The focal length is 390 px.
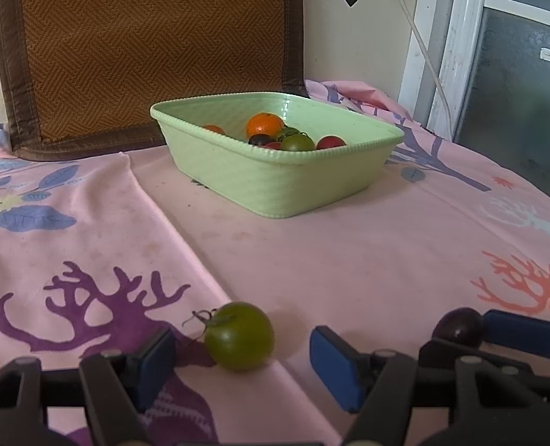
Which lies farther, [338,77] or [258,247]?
[338,77]

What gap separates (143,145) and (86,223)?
0.512 ft

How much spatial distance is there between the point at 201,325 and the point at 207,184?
0.139 m

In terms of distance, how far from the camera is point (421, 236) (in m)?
0.265

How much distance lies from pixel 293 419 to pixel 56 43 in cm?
40.7

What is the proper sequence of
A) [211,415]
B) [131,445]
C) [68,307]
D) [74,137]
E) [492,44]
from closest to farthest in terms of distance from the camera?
1. [131,445]
2. [211,415]
3. [68,307]
4. [74,137]
5. [492,44]

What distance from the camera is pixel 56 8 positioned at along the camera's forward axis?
31.7 cm

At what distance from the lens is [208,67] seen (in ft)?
1.432

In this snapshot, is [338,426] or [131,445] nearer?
[131,445]

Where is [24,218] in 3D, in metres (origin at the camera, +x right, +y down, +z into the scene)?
(-0.165, -0.005, 0.222)

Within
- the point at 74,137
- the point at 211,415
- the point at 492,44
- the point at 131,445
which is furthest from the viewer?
the point at 492,44

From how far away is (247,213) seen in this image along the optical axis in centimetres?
26.1

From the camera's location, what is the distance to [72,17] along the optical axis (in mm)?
330

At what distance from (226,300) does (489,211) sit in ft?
0.875

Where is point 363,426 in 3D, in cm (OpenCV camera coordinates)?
(1.7, 3.8, 6.5)

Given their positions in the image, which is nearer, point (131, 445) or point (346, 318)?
point (131, 445)

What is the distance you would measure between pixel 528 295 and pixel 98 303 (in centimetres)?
26.0

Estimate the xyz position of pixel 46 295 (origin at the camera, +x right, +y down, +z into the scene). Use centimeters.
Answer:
(-11.2, 3.5, 16.8)

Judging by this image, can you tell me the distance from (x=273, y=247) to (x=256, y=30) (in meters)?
0.331

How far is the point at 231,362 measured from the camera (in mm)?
143

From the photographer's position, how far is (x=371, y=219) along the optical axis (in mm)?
277

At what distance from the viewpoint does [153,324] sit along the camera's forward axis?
0.540 ft

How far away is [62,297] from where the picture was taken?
169 millimetres
